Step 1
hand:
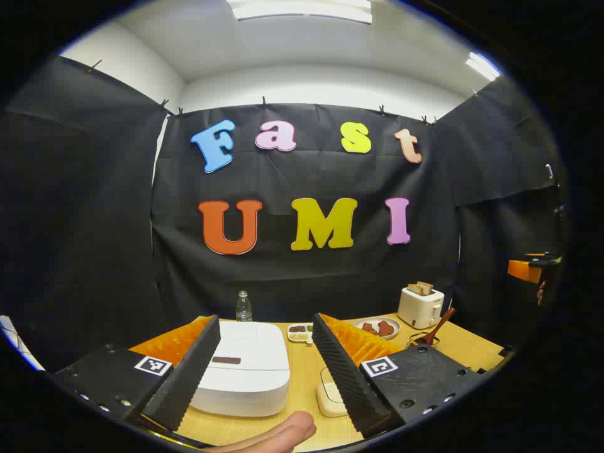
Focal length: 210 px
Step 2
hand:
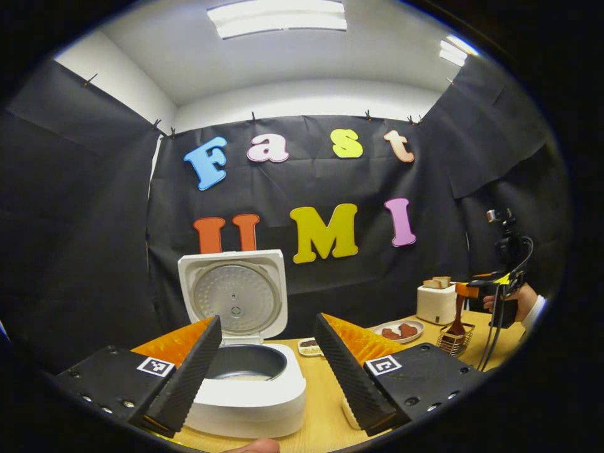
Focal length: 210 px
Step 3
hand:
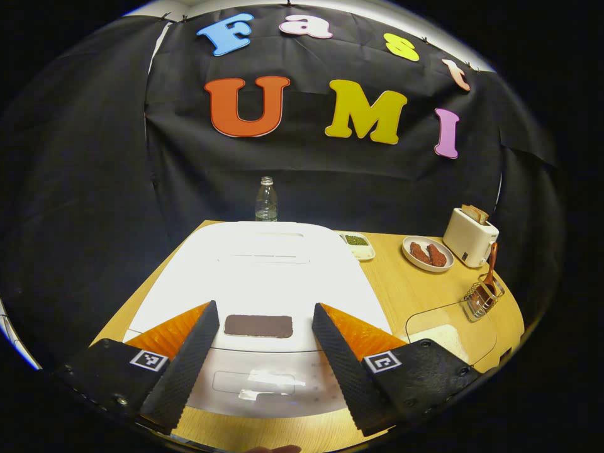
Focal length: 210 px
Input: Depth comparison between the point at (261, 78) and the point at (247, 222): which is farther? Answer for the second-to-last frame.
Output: the point at (261, 78)
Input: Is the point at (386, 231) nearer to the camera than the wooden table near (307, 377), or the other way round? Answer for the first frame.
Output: the wooden table near (307, 377)
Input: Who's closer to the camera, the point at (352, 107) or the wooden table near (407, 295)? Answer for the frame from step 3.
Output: the wooden table near (407, 295)
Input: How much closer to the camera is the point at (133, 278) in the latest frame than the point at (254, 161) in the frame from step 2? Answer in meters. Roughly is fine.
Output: 0.35 metres
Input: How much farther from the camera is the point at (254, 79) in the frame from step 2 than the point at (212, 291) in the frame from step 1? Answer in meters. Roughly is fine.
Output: 0.57 metres
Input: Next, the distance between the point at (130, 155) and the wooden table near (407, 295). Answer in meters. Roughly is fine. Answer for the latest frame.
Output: about 0.99 metres
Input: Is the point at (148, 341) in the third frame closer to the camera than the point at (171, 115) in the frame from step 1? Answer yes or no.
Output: yes
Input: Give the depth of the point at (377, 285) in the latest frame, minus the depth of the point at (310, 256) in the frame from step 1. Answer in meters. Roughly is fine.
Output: -0.50 metres
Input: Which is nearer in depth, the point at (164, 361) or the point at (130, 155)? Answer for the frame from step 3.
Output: the point at (164, 361)
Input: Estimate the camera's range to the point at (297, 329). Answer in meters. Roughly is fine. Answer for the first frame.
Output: about 0.67 metres
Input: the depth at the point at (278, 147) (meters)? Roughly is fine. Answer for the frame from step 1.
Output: about 0.93 metres
